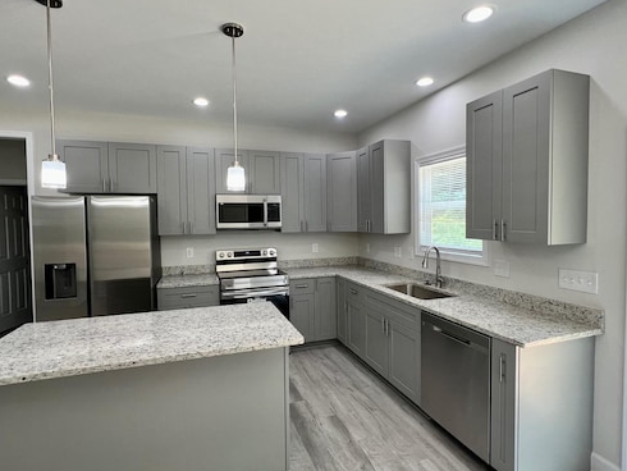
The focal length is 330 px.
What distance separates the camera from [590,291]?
2023mm

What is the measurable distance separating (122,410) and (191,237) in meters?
2.63

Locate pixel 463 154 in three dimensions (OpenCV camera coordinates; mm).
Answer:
(1302, -709, 2914)

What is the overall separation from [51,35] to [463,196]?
3272mm

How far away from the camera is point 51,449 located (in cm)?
162

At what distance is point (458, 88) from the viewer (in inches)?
115

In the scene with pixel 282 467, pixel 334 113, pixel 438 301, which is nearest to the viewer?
pixel 282 467

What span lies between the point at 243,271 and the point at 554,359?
10.4 feet

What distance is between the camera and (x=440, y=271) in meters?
3.23

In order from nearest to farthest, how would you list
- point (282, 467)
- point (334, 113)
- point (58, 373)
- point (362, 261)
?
point (58, 373)
point (282, 467)
point (334, 113)
point (362, 261)

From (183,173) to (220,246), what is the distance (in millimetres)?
1013

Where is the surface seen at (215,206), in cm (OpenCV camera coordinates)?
(-116, -34, 391)

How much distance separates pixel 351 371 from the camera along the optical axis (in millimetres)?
3453

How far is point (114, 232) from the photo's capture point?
3.21 meters

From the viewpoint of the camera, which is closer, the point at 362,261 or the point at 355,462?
the point at 355,462

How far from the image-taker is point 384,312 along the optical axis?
308 centimetres

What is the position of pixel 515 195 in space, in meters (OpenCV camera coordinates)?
(1.28, -0.26, 2.14)

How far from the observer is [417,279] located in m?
3.52

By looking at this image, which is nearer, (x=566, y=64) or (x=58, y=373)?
(x=58, y=373)

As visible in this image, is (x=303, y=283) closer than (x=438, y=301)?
No

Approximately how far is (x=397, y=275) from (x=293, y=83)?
231 centimetres

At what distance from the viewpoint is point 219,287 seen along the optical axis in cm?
367

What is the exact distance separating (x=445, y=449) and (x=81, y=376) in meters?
2.25
